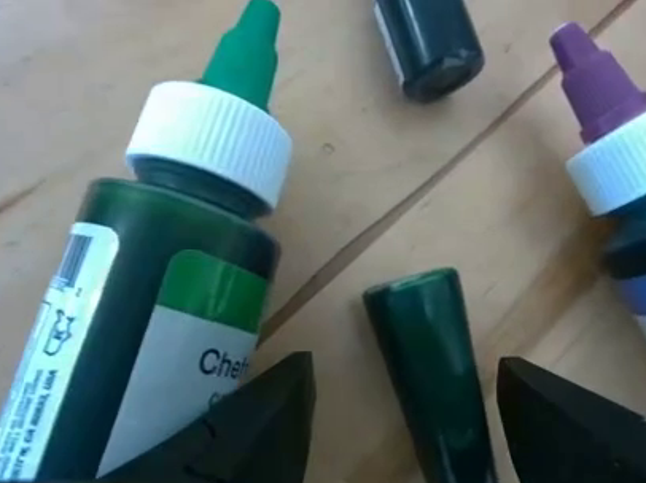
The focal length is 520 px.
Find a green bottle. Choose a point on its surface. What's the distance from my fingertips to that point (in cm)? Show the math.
Where the fingertips would meet: pixel (407, 375), depth ≈ 11.0 cm
Green bottle: pixel (140, 343), depth ≈ 6.7 cm
Ahead = object depth - fingertip depth = 6.7 - 11.0 = -4.3 cm
Right of the fingertips ≈ -3.9 cm
Down from the fingertips ≈ -1.1 cm
Total distance = √(ahead² + right² + down²) = √((-4.3)² + (-3.9)² + (-1.1)²) = 5.9 cm
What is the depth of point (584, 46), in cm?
10.3
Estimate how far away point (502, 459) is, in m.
0.109
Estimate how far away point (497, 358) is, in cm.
11.1
